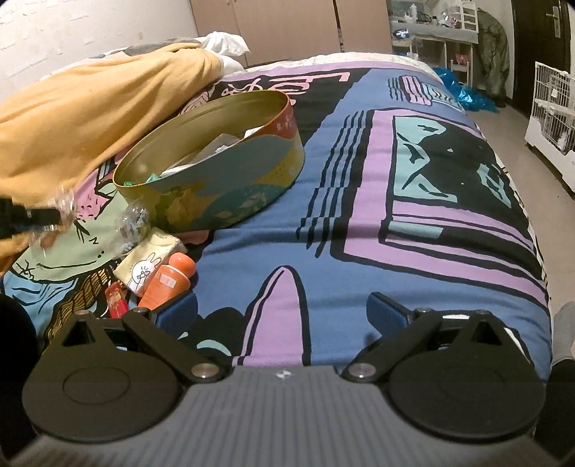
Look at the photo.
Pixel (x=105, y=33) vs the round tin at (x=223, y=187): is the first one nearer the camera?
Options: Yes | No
No
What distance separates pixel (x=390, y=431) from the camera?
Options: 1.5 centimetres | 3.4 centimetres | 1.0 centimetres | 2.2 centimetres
3.4 centimetres
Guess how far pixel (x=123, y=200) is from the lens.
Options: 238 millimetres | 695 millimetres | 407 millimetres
407 millimetres
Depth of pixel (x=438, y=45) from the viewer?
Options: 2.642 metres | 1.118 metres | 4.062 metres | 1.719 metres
1.719 metres
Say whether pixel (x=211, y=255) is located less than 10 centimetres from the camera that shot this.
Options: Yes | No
No
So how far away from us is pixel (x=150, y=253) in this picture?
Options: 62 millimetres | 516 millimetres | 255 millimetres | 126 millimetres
255 millimetres
